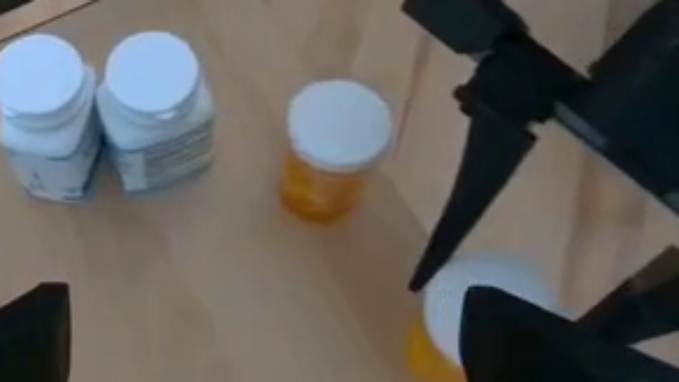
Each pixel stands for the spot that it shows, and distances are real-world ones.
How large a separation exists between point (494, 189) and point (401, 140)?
309 millimetres

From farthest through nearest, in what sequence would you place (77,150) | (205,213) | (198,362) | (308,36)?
(308,36) → (205,213) → (198,362) → (77,150)

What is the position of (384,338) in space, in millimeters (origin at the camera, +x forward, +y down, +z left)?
(365, 70, -20)

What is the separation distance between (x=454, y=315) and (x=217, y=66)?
194 mm

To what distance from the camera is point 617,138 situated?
25.0 cm

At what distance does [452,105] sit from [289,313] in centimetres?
28.7

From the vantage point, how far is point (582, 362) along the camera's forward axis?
86mm

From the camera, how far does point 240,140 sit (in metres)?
0.393

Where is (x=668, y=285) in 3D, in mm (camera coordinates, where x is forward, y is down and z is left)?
(257, 30, -102)

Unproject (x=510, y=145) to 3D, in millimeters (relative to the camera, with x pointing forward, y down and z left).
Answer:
(264, -15, -55)

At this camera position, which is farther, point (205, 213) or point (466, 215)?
point (205, 213)

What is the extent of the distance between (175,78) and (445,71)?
13.44 inches

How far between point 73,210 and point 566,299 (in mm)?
348

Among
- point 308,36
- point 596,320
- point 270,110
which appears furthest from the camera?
point 308,36

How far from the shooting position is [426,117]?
1.935 ft

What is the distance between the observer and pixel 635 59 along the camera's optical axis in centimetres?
24.3

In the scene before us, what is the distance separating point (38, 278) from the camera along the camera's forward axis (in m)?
0.344

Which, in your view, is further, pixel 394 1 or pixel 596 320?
pixel 394 1

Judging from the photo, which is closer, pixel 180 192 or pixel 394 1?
pixel 180 192

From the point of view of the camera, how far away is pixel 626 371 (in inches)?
3.31

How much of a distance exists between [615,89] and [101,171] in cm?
24.0

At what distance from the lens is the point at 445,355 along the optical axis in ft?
1.001

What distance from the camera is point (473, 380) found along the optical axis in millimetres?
109
